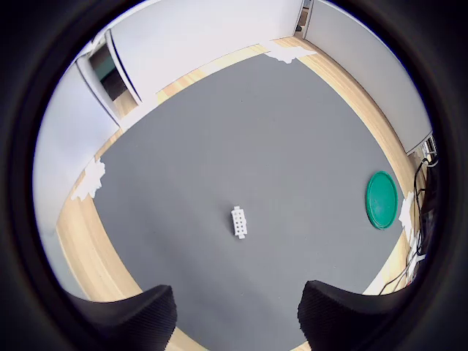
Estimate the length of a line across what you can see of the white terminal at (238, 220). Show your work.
True span ≈ 3.2 cm
Edges: (236, 206), (242, 238)
Span in the image = √((242 − 236)² + (238 − 206)²) = 33 px
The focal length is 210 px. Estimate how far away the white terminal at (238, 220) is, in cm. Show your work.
Distance from the camera = focal length × true span / span in the image = 210 × 3.2 / 33 = 20.4 cm
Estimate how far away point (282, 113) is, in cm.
24.4
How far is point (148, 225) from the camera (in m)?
0.208
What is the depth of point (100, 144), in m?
0.225
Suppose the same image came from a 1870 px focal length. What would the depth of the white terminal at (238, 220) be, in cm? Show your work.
Distance from the camera = focal length × true span / span in the image = 1870 × 3.2 / 33 = 181.3 cm
